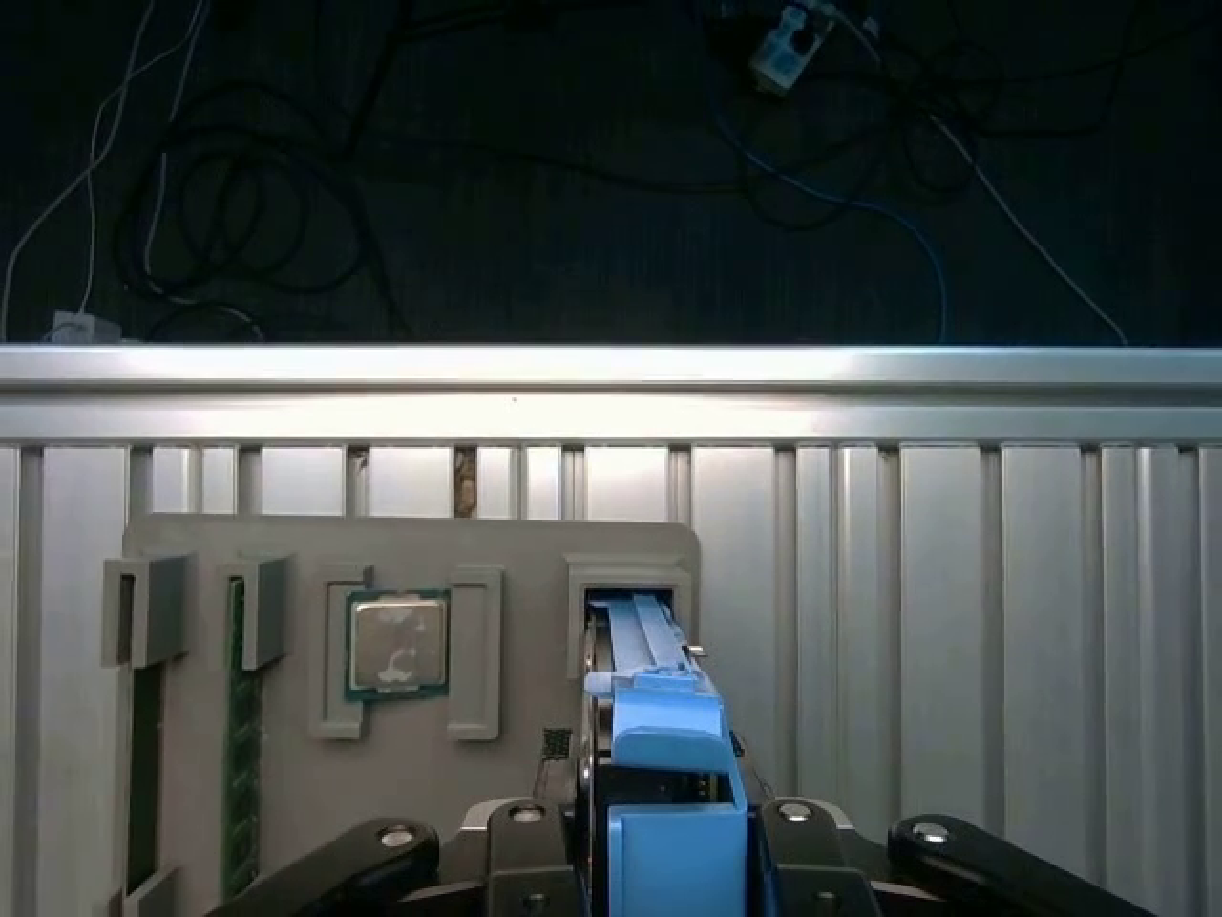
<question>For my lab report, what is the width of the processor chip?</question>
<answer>3.5 centimeters.</answer>
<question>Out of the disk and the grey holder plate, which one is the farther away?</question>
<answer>The grey holder plate.</answer>
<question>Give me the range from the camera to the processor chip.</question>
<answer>26.0 centimeters.</answer>
